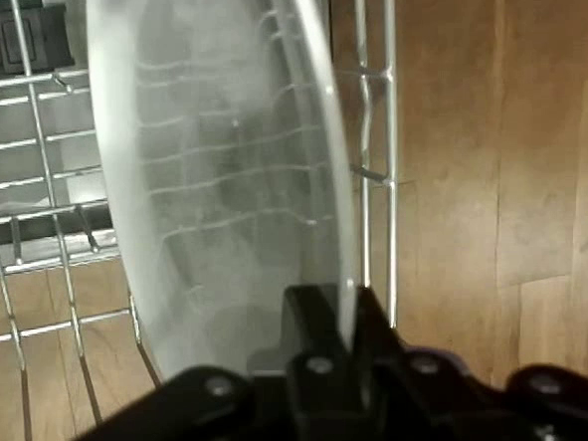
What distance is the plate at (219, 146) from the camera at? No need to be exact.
about 22 cm
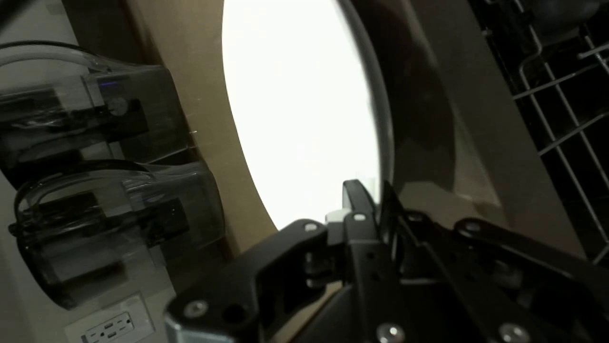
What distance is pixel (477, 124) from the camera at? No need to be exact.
about 15 cm
